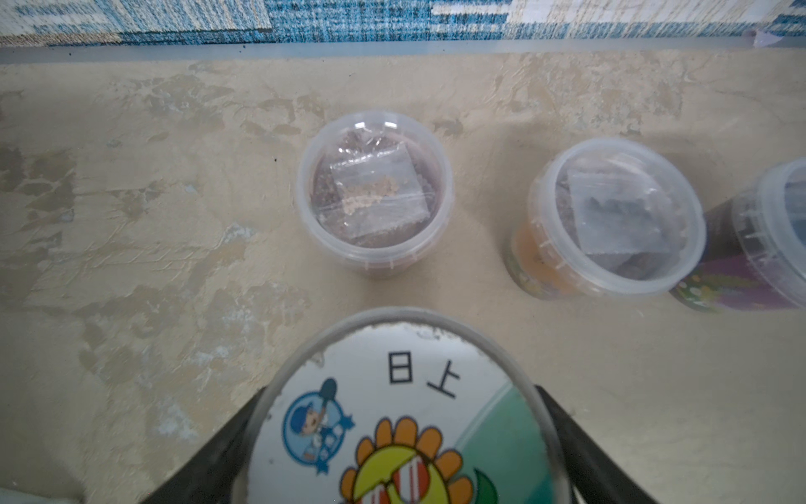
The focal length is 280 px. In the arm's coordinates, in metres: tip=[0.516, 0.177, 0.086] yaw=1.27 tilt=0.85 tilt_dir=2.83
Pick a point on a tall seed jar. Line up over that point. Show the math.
Tall seed jar: pixel (393, 458)
Where the gripper would land: (400, 411)
Gap right in the picture ≈ -0.002 m
Gap up in the picture ≈ -0.008 m
Picture right, in the arm's axes = (cos(yaw), sin(yaw)) = (cos(1.27), sin(1.27)) = (0.296, 0.955)
Picture up, in the arm's axes = (-sin(yaw), cos(yaw)) = (-0.955, 0.296)
Move = gap right × picture right + gap up × picture up = -0.002 × (0.296, 0.955) + (-0.008) × (-0.955, 0.296) = (0.007, -0.004) m
Target = tip + move = (0.516, 0.177) + (0.007, -0.004) = (0.523, 0.173) m
Length of the move = √(0.007² + (-0.004)²) = 0.008 m
Lined up to begin with (within 0.02 m)? 0.008 < 0.02, so yes
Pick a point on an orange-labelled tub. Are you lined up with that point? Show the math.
Orange-labelled tub: pixel (611, 219)
Where the gripper would land: (400, 411)
Gap right in the picture ≈ 0.094 m
Gap up in the picture ≈ 0.070 m
Picture right, in the arm's axes = (cos(yaw), sin(yaw)) = (cos(1.27), sin(1.27)) = (0.296, 0.955)
Picture up, in the arm's axes = (-sin(yaw), cos(yaw)) = (-0.955, 0.296)
Move = gap right × picture right + gap up × picture up = 0.094 × (0.296, 0.955) + 0.070 × (-0.955, 0.296) = (-0.039, 0.110) m
Target = tip + move = (0.516, 0.177) + (-0.039, 0.110) = (0.477, 0.287) m
Length of the move = √((-0.039)² + 0.110²) = 0.117 m
Lined up (within 0.02 m)? 0.117 ≥ 0.02, so no
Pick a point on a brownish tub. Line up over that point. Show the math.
Brownish tub: pixel (374, 192)
Where the gripper would land: (400, 411)
Gap right in the picture ≈ -0.011 m
Gap up in the picture ≈ 0.080 m
Picture right, in the arm's axes = (cos(yaw), sin(yaw)) = (cos(1.27), sin(1.27)) = (0.296, 0.955)
Picture up, in the arm's axes = (-sin(yaw), cos(yaw)) = (-0.955, 0.296)
Move = gap right × picture right + gap up × picture up = -0.011 × (0.296, 0.955) + 0.080 × (-0.955, 0.296) = (-0.080, 0.013) m
Target = tip + move = (0.516, 0.177) + (-0.080, 0.013) = (0.436, 0.190) m
Length of the move = √((-0.080)² + 0.013²) = 0.081 m
Lined up to begin with (within 0.02 m)? 0.081 ≥ 0.02, so no
